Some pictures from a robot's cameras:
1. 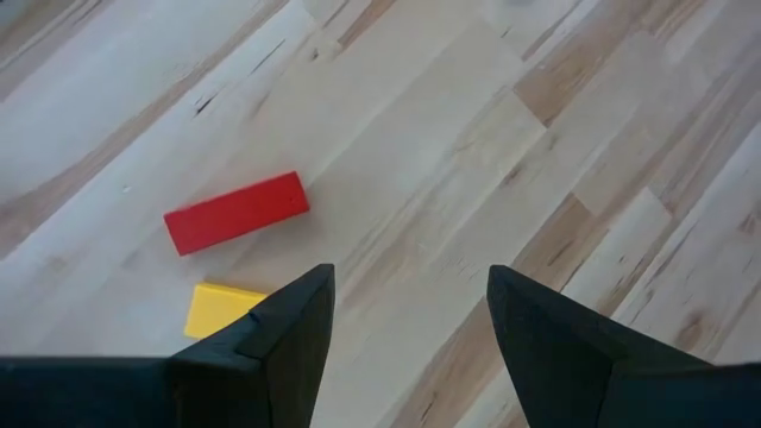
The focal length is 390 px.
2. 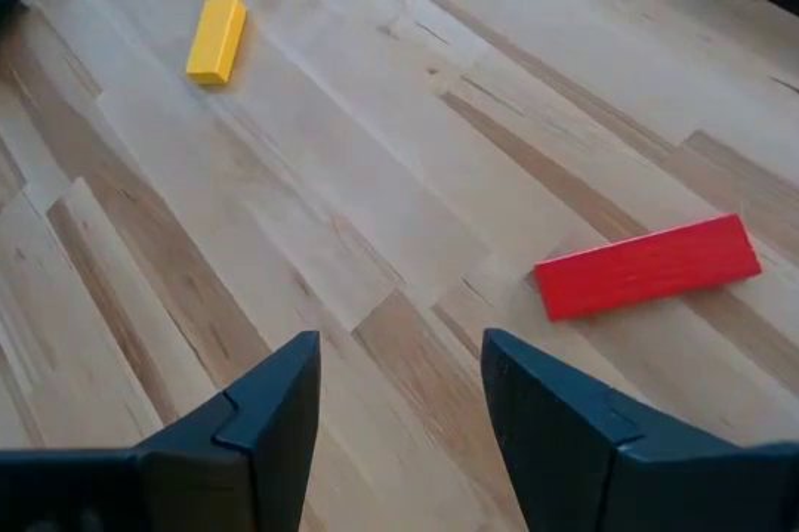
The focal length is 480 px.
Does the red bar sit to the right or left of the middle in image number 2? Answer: right
